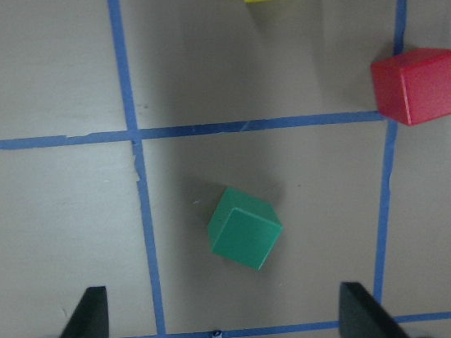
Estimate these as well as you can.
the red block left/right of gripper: Right
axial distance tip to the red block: 5.9 inches
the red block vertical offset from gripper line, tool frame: Up by 4.0 inches
